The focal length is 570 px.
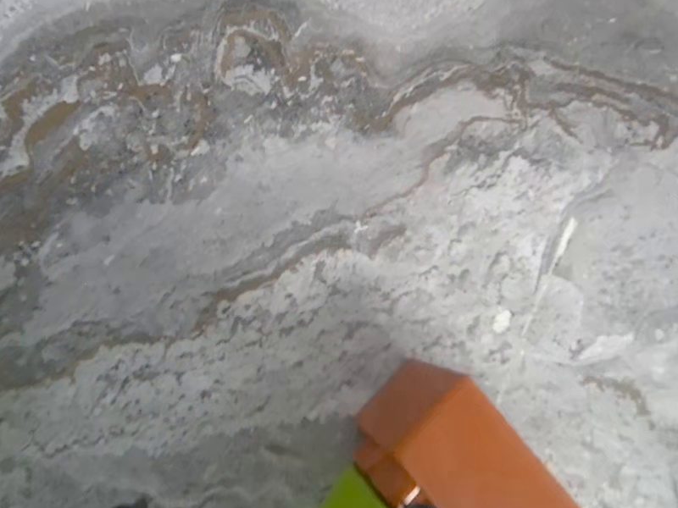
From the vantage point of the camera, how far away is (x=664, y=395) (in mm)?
147

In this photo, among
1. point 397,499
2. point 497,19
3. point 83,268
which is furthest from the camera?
point 497,19

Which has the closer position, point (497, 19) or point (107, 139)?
point (107, 139)

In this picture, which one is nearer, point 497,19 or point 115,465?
point 115,465

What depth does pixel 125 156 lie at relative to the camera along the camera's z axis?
0.416ft

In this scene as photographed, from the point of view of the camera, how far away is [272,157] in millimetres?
133

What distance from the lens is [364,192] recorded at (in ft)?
0.449

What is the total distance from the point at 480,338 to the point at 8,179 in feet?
0.376

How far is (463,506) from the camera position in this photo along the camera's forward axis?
0.103 m

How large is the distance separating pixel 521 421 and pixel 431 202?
2.03 inches

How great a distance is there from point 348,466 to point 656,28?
0.129 metres

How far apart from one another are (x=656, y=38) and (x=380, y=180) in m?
0.082

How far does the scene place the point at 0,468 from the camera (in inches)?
4.60

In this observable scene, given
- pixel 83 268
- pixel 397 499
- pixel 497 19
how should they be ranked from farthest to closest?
pixel 497 19 → pixel 83 268 → pixel 397 499

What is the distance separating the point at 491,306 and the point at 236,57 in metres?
0.082

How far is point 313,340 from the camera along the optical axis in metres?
0.132

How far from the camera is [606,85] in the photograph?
151mm

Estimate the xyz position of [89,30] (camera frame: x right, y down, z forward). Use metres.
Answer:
(-0.060, -0.050, 0.127)

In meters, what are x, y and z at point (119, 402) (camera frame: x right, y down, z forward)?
(-0.049, 0.030, 0.123)

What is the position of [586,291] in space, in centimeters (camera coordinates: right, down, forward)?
(5.8, 0.8, 14.5)

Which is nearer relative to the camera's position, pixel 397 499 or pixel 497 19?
pixel 397 499

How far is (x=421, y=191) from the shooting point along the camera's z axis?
0.458ft
